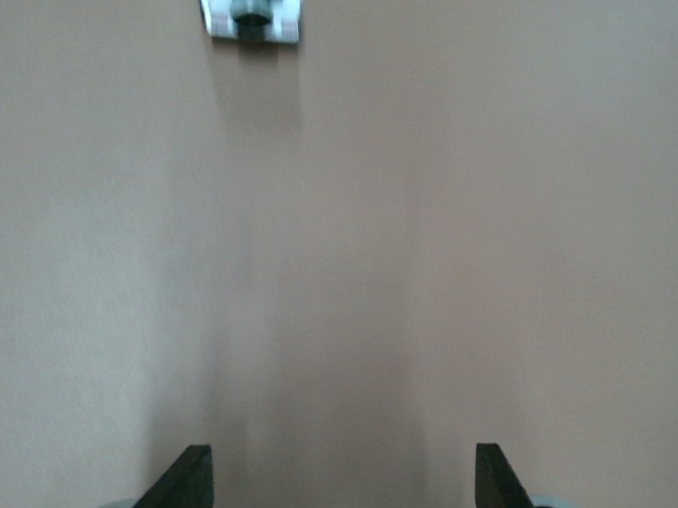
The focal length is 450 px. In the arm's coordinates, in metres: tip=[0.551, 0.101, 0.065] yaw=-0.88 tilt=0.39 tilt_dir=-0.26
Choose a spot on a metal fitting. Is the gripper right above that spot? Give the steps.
Metal fitting: at (250, 21)
Spot straight below the gripper: (311, 421)
Offset right in the picture ≈ -0.035 m
Offset up in the picture ≈ 0.215 m
Picture right, in the arm's axes = (cos(yaw), sin(yaw)) = (cos(-0.88), sin(-0.88)) = (0.637, -0.771)
Picture up, in the arm's axes = (-sin(yaw), cos(yaw)) = (0.771, 0.637)
Move = offset right × picture right + offset up × picture up = -0.035 × (0.637, -0.771) + 0.215 × (0.771, 0.637) = (0.143, 0.164) m
Goal = tip + move = (0.551, 0.101) + (0.143, 0.164) = (0.694, 0.265) m
Length of the move = √(0.143² + 0.164²) = 0.218 m
Lined up (within 0.02 m)? 0.218 ≥ 0.02, so no
